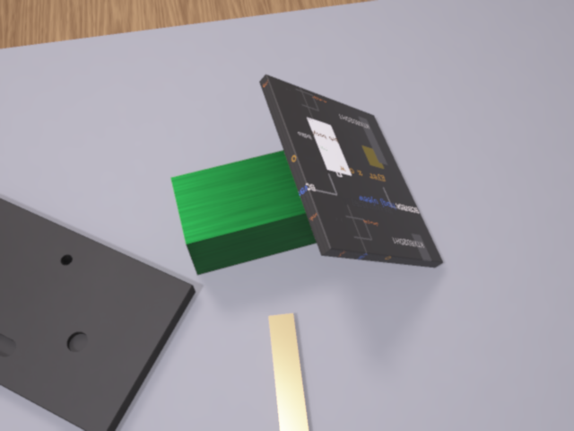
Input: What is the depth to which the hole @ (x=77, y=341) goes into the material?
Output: 0.4 centimeters
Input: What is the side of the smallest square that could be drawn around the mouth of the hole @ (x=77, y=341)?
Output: 1.1 centimeters
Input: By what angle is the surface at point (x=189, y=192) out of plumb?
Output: 90°
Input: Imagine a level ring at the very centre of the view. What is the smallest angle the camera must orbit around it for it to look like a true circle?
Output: 29°
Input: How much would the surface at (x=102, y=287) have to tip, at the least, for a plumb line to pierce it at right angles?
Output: 0°
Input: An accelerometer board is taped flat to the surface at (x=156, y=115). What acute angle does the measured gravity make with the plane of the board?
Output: 90°
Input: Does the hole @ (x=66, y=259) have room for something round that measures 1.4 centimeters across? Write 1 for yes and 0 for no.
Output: 0
